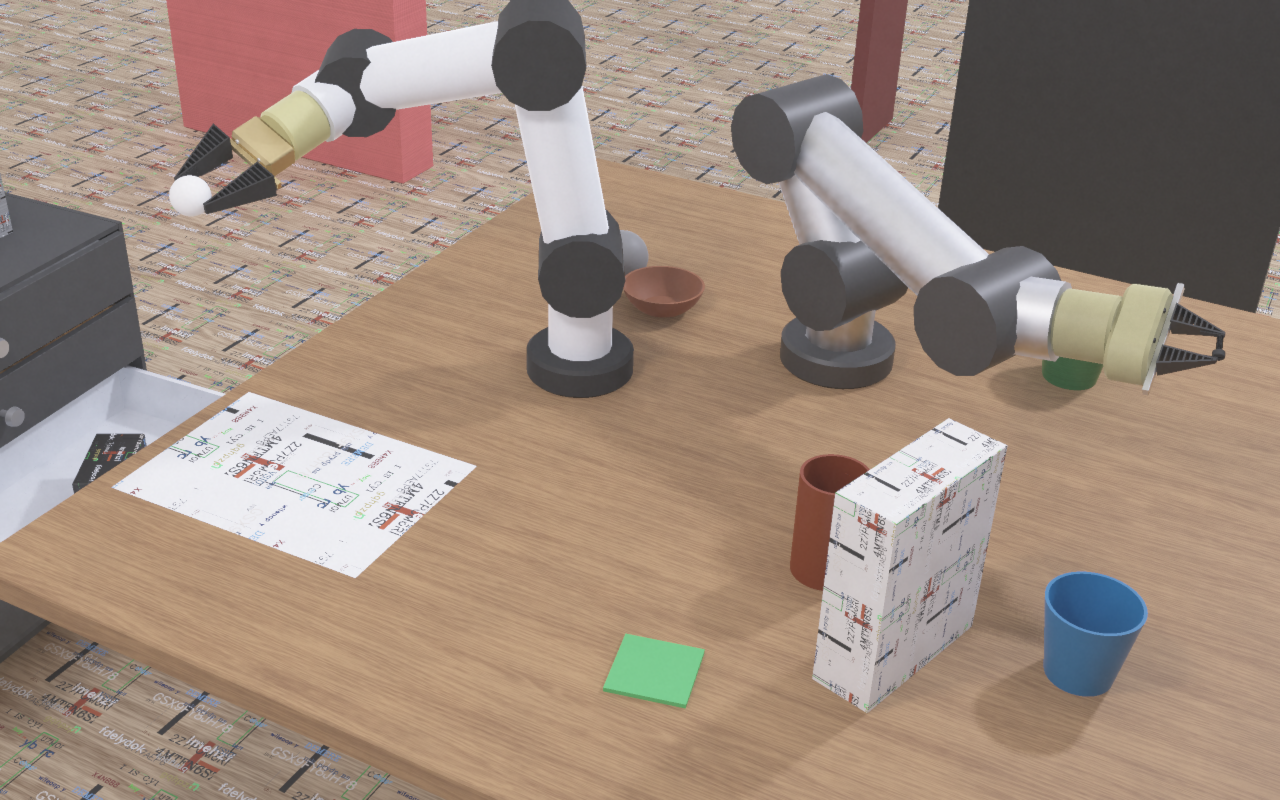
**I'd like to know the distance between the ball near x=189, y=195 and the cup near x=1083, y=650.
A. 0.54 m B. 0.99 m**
B

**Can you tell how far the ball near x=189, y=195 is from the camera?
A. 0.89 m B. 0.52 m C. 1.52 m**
C

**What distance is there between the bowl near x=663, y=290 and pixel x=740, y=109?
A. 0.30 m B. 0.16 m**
A

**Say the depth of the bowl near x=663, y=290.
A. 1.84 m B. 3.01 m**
A

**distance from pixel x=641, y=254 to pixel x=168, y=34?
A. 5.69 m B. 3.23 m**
B

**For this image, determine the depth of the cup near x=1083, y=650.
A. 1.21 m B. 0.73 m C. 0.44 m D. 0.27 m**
A

